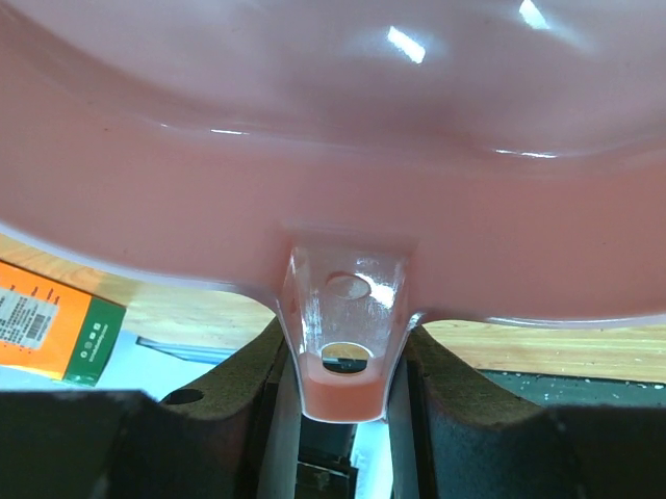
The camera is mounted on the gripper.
**Question:** Which object, the surface at <450, 155> or the surface at <650, 216>, has more distance to the camera? Format: JSON
**Answer:** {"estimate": "surface at <450, 155>"}

**Question:** How far does the surface at <421, 290> lie from the point of view of this shot? Answer in centimetres. Round it. Format: JSON
**Answer:** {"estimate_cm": 9}

**Question:** The surface at <589, 395> or the surface at <412, 96>, farther from camera? Format: JSON
**Answer:** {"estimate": "surface at <589, 395>"}

**Question:** Find the distance between the surface at <289, 34> and the camera. Answer in centimetres. Round it. Format: JSON
**Answer:** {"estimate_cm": 8}

**Question:** Tell me how far into the scene the surface at <592, 285> sits, measured from the camera. Answer in centimetres. Round it. Format: JSON
**Answer:** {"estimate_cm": 8}

**Question:** How far apart are the surface at <650, 216> and the surface at <412, 96> in real space, point to point? Answer in centimetres. Round it. Format: JSON
**Answer:** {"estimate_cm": 5}

**Question:** how far the surface at <589, 395> from the surface at <421, 290>
Answer in centimetres. Round it. Format: JSON
**Answer:** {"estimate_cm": 23}

